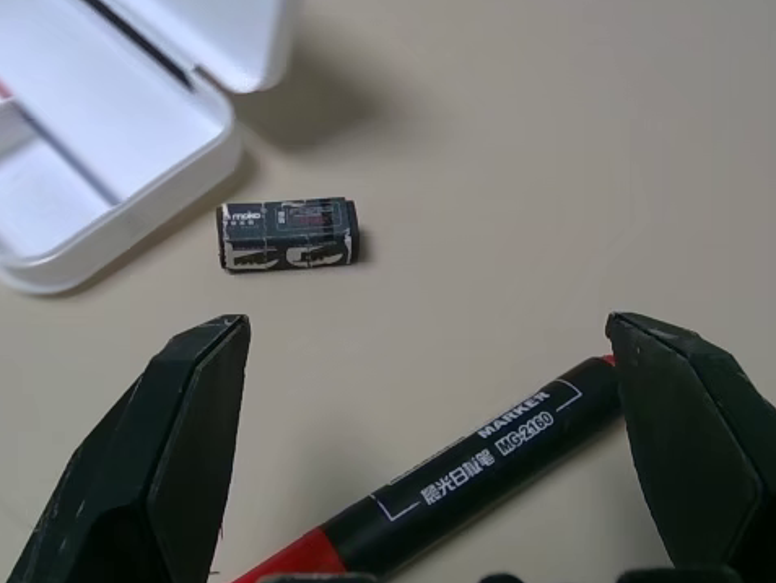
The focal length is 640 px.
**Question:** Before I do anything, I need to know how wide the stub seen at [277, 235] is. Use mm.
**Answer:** 20 mm

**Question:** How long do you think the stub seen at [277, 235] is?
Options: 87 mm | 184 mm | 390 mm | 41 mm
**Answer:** 41 mm

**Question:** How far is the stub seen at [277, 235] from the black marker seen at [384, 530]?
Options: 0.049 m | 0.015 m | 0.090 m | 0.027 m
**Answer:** 0.090 m

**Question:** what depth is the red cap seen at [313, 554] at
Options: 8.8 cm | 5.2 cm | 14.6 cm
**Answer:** 14.6 cm

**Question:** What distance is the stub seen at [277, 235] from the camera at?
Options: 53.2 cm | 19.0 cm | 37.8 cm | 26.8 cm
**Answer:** 19.0 cm

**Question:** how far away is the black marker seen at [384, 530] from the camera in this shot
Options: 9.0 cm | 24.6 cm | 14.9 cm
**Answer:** 14.9 cm

